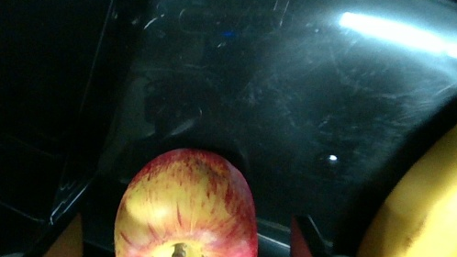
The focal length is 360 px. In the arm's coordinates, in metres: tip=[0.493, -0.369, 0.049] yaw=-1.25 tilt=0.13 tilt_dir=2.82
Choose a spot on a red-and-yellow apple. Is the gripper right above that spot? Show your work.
Red-and-yellow apple: pixel (185, 243)
Where the gripper would land: (186, 234)
Offset right in the picture ≈ 0.001 m
Offset up in the picture ≈ 0.003 m
Picture right, in the arm's axes = (cos(yaw), sin(yaw)) = (cos(-1.25), sin(-1.25)) = (0.315, -0.949)
Picture up, in the arm's axes = (-sin(yaw), cos(yaw)) = (0.949, 0.315)
Move = offset right * picture right + offset up * picture up = 0.001 * (0.315, -0.949) + 0.003 * (0.949, 0.315) = (0.003, 0.000) m
New position = tip + move = (0.493, -0.369) + (0.003, 0.000) = (0.496, -0.369) m
Length of the move = sqrt(0.003^2 + 0.000^2) = 0.003 m
Lined up (within 0.02 m)? 0.003 < 0.02, so yes
